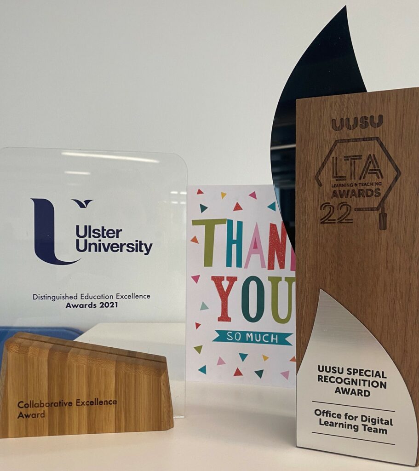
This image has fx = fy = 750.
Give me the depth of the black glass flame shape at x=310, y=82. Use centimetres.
59.8
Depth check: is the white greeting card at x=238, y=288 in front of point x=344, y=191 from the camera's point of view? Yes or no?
No.
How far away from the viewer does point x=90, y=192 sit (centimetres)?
53.4
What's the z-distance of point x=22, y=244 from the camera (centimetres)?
52.7
